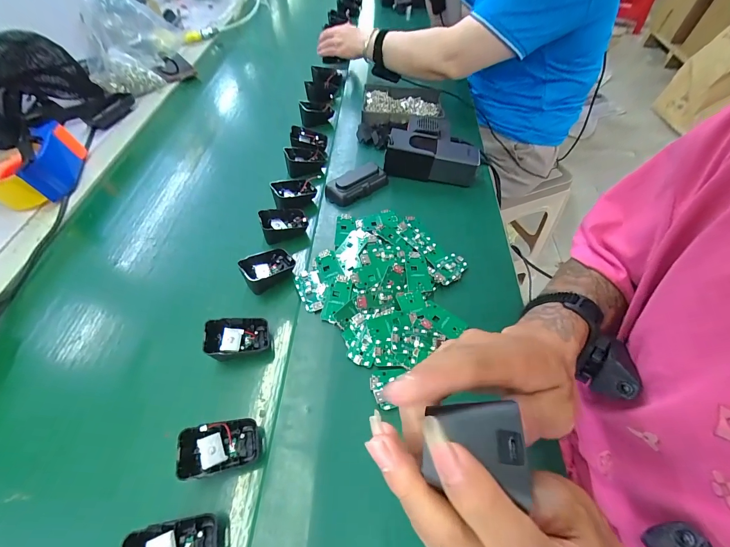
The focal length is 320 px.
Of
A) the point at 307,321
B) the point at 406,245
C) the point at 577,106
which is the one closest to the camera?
the point at 307,321

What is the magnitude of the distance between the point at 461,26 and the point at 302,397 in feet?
2.53

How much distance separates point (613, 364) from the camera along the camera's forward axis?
257 mm

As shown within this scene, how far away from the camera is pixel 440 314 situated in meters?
0.41

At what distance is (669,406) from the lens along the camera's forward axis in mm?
225

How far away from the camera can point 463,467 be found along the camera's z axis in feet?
0.39

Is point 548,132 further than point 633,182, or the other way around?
point 548,132

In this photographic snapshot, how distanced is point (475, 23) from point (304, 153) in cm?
48.2

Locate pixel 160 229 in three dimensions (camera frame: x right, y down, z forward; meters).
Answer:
(-0.320, -0.069, 0.504)

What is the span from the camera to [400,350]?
1.210 ft

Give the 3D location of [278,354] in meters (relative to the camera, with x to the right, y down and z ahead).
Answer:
(-0.105, 0.098, 0.390)

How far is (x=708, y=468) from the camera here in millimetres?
204

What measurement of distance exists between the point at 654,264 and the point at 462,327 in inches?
7.71

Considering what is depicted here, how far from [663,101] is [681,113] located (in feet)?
0.49

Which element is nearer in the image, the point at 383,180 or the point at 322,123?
the point at 383,180

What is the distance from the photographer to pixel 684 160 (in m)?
0.25

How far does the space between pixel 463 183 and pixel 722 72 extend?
2.25 metres

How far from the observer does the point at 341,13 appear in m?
1.04

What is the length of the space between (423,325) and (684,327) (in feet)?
0.74

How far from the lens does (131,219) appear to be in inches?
20.69

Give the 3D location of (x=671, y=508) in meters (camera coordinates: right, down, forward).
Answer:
(0.225, 0.173, 0.237)

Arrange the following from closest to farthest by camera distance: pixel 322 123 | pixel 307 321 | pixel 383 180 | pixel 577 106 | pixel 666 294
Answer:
1. pixel 666 294
2. pixel 307 321
3. pixel 383 180
4. pixel 322 123
5. pixel 577 106
